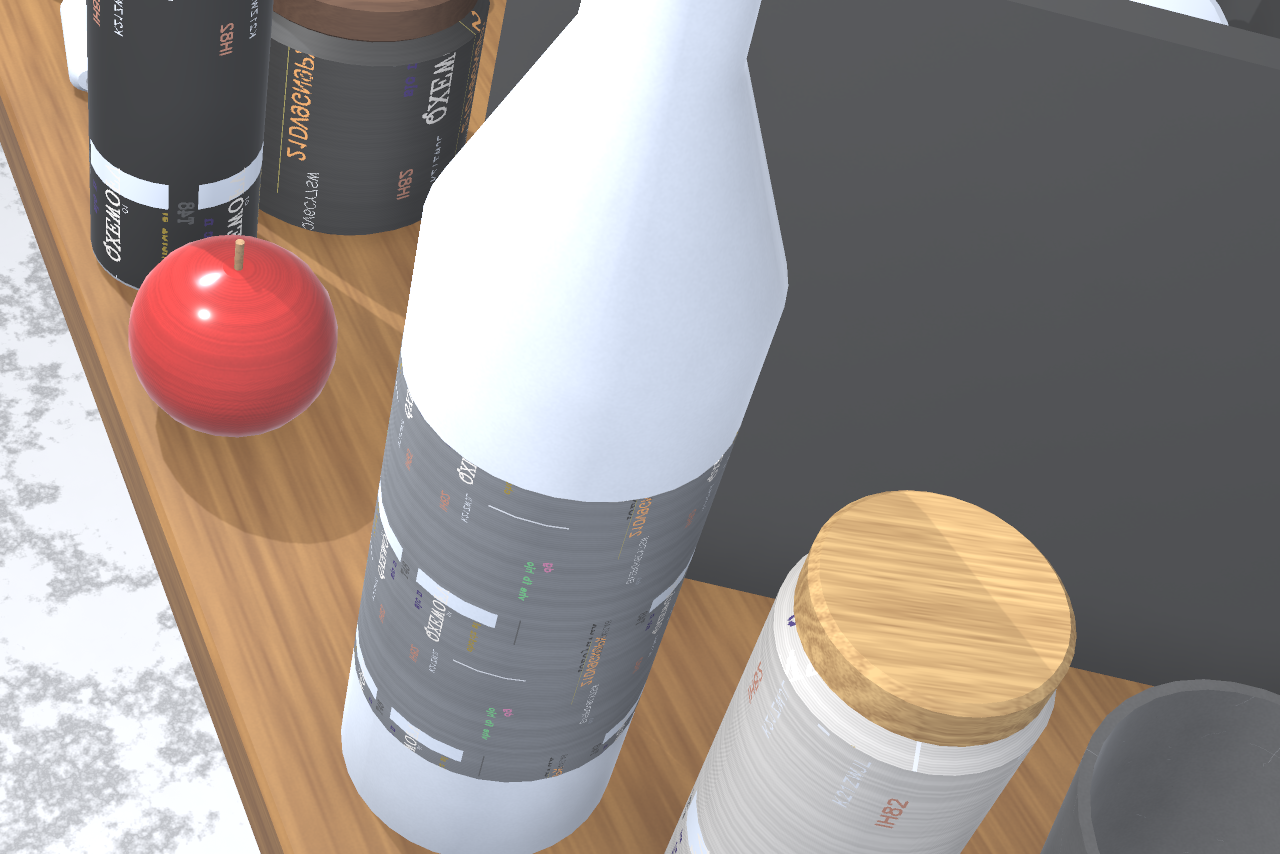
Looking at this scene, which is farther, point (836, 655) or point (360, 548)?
point (360, 548)

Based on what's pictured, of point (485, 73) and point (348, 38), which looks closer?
point (348, 38)

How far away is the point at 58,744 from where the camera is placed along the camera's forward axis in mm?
1479

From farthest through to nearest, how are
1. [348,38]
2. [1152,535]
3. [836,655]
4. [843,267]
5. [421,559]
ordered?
[348,38]
[1152,535]
[843,267]
[421,559]
[836,655]

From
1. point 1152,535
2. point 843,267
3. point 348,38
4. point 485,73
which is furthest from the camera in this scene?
point 485,73

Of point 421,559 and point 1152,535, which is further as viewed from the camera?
point 1152,535

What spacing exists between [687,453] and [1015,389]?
146 mm

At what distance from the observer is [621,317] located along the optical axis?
13.32 inches

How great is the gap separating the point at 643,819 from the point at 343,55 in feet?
0.825

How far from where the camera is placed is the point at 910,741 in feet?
1.224

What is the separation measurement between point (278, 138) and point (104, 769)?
1.008 meters

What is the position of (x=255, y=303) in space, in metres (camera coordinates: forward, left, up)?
(0.520, 0.110, 0.035)

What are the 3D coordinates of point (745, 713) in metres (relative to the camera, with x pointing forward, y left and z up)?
(0.407, -0.024, -0.064)

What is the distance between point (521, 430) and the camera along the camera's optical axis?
1.172ft

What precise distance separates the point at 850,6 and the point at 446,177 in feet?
0.348

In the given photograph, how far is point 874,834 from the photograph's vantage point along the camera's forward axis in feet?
1.287

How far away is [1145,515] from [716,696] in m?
0.133

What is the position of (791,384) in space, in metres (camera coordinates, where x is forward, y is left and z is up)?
(0.491, -0.041, 0.012)

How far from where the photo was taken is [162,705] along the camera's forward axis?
1.523 meters

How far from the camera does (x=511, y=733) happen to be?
433 millimetres

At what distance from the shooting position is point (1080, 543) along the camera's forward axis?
20.58 inches

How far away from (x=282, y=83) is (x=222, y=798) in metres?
1.017

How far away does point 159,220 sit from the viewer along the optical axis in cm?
56.0
